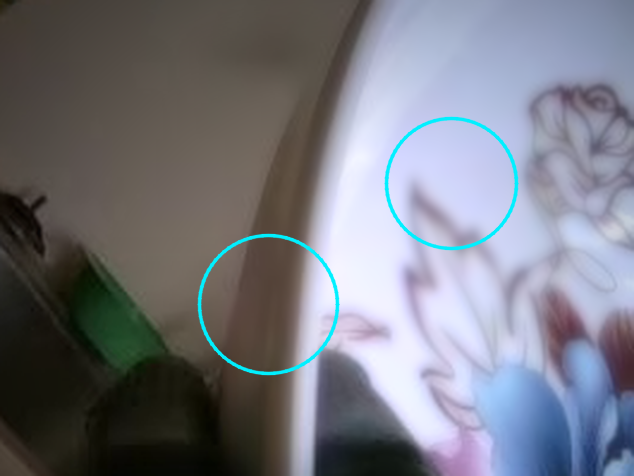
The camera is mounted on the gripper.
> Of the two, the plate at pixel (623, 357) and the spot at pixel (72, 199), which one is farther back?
The spot at pixel (72, 199) lies farther out.
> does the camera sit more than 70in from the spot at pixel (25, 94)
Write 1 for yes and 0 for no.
0
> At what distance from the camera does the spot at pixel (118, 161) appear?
Looks like 32.9in.
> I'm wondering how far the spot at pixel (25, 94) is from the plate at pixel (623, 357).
Best guess: 28.0in.
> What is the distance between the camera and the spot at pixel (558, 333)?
Close to 6.3in.
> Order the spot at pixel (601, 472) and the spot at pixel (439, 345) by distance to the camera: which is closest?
Going with the spot at pixel (439, 345).
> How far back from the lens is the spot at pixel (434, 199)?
Close to 5.7in.
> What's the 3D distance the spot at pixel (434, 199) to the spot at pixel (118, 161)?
My estimate is 28.3in.
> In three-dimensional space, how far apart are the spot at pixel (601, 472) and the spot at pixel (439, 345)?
approx 1.6in
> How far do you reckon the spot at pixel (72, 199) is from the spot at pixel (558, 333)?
It's about 28.2in.
